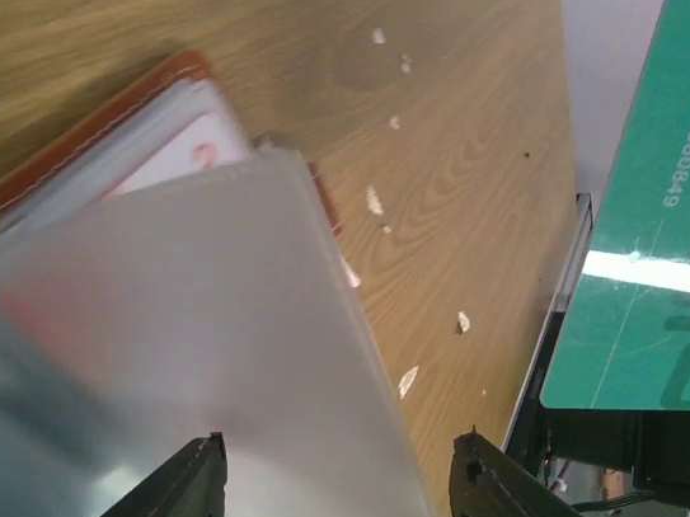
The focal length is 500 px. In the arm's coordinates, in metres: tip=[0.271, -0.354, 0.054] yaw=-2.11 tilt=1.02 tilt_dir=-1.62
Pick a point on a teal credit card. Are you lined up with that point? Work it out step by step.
Teal credit card: at (649, 339)
Spot straight below the gripper: (188, 427)
Offset right in the image ~ 0.039 m
Offset up in the image ~ 0.023 m
Image right, in the arm's axes = (cos(yaw), sin(yaw)) = (cos(-2.11), sin(-2.11)) = (-0.513, -0.858)
Image up, in the arm's axes = (-sin(yaw), cos(yaw)) = (0.858, -0.513)
Move = offset right * image right + offset up * image up = 0.039 * (-0.513, -0.858) + 0.023 * (0.858, -0.513) = (0.000, -0.045) m
Target = tip + move = (0.271, -0.354) + (0.000, -0.045) = (0.271, -0.399) m
Distance to move = sqrt(0.000**2 + (-0.045)**2) = 0.045 m
Lined up (within 0.02 m)? 0.045 >= 0.02, so no
